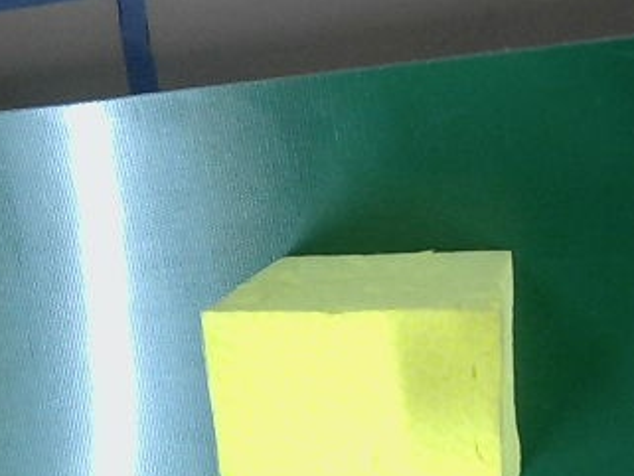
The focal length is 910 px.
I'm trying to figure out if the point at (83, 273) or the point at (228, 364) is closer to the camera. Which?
the point at (228, 364)

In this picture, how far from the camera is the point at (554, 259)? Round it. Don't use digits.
twenty-two centimetres

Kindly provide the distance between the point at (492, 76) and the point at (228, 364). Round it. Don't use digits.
nine centimetres

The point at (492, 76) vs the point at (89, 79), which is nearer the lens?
the point at (492, 76)

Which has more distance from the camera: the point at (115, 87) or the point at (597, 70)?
the point at (115, 87)

